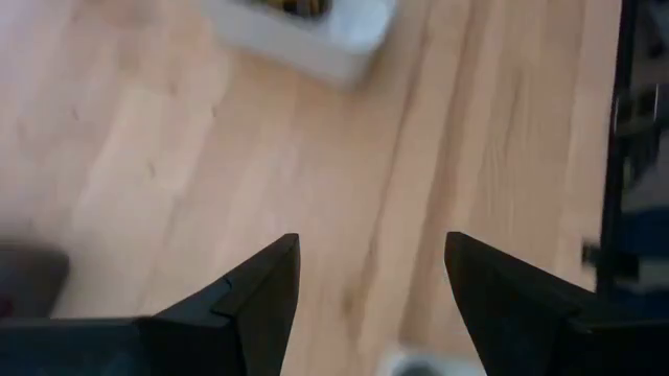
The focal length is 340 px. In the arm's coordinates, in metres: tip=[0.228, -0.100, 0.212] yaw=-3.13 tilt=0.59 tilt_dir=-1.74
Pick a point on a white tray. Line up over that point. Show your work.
White tray: pixel (328, 46)
Where the gripper would land: (321, 265)
Error right in the picture ≈ -0.001 m
Error up in the picture ≈ 0.188 m
Picture right, in the arm's axes = (cos(yaw), sin(yaw)) = (cos(-3.13), sin(-3.13)) = (-1.000, -0.012)
Picture up, in the arm's axes = (-sin(yaw), cos(yaw)) = (0.012, -1.000)
Move = error right × picture right + error up × picture up = -0.001 × (-1.000, -0.012) + 0.188 × (0.012, -1.000) = (0.003, -0.188) m
Target = tip + move = (0.228, -0.100) + (0.003, -0.188) = (0.231, -0.288) m
Distance to move = √(0.003² + (-0.188)²) = 0.188 m
Lined up before moving (within 0.02 m)? 0.188 ≥ 0.02, so no
